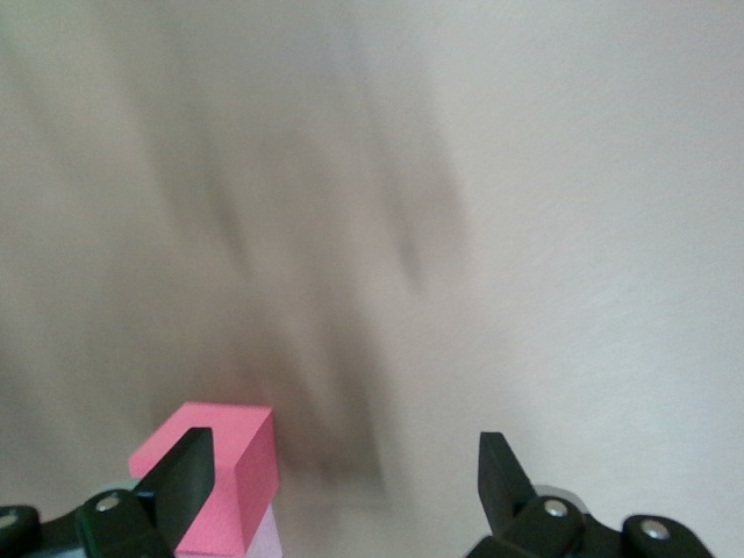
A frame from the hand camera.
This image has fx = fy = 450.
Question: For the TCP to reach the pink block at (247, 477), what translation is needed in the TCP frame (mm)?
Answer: left by 59 mm, down by 49 mm, forward by 74 mm

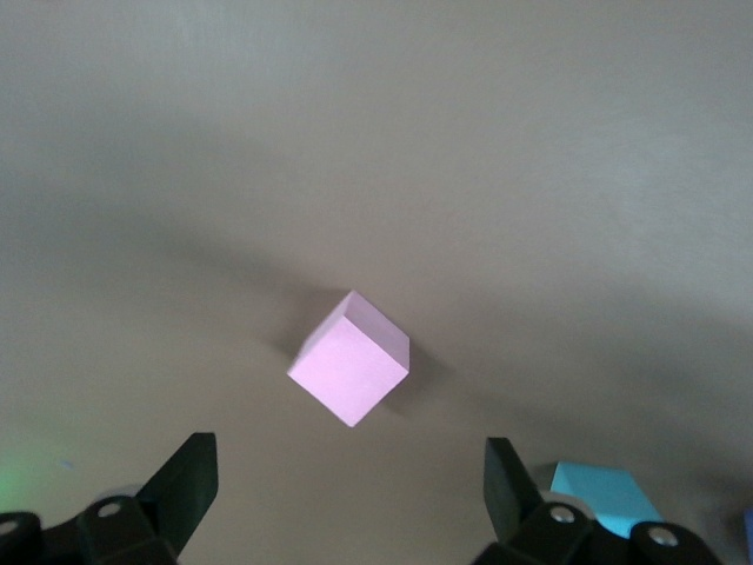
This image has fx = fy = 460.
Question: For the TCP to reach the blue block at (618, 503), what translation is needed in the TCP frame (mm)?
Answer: right by 186 mm, down by 112 mm, forward by 161 mm

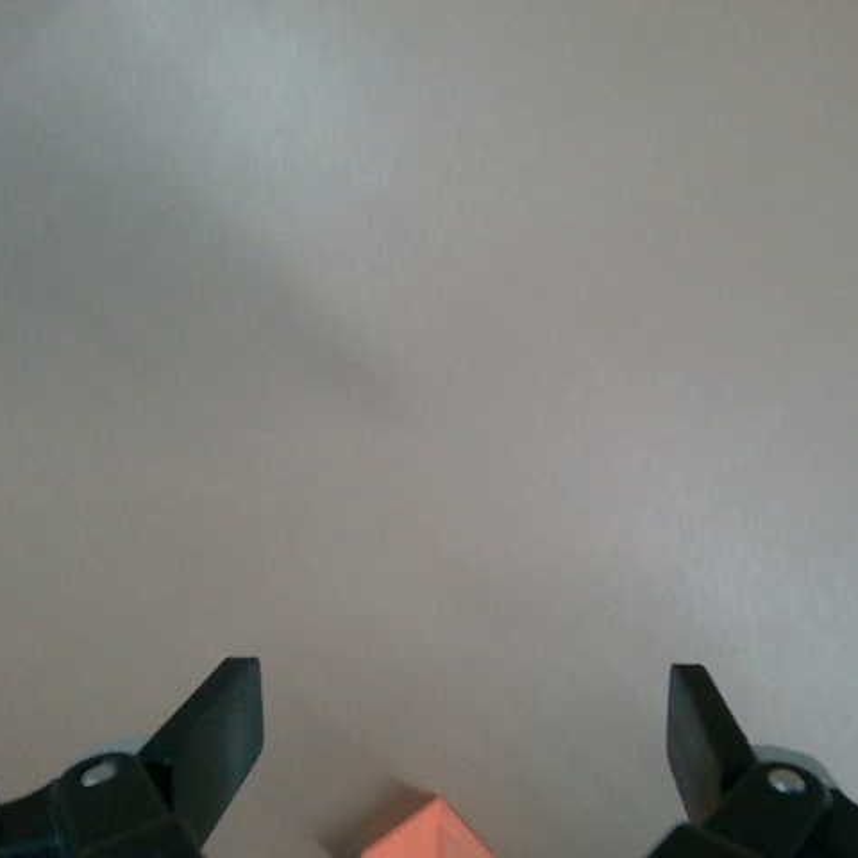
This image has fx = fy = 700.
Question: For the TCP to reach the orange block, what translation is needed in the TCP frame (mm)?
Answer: left by 34 mm, down by 189 mm, forward by 222 mm

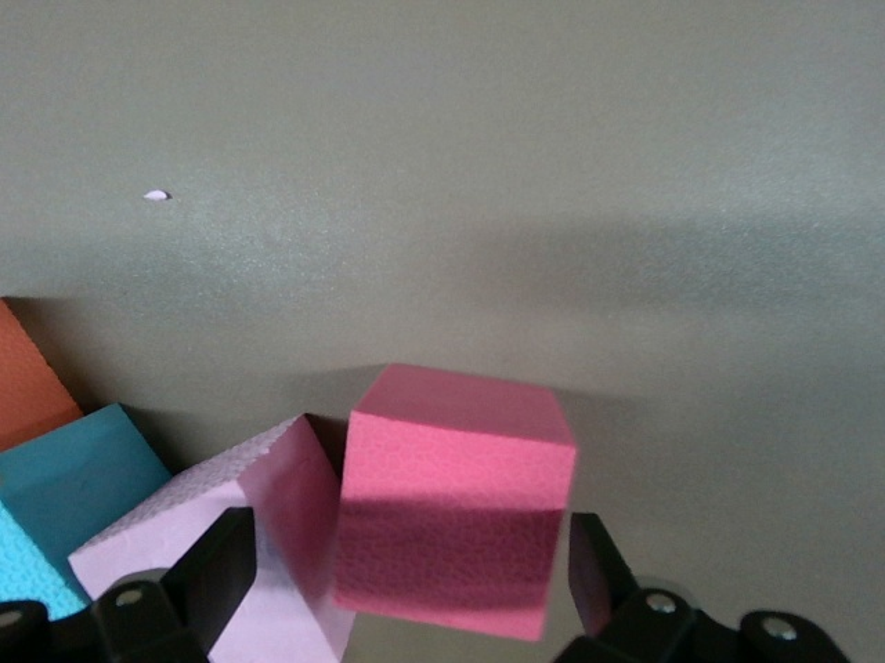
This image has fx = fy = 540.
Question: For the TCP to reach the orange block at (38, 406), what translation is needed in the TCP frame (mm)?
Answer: left by 142 mm, up by 33 mm, forward by 36 mm

